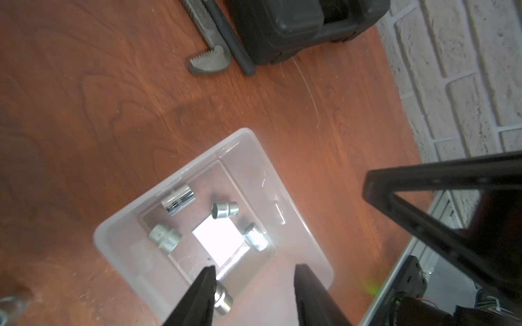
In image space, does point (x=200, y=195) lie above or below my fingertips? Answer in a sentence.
Point (x=200, y=195) appears above the fingertips in the photo.
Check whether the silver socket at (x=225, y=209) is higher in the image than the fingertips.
Yes.
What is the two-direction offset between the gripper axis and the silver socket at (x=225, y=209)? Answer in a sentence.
Go 33 millimetres to the left and 36 millimetres down.
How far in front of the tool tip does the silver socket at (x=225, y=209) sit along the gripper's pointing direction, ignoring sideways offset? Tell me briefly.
91 millimetres.
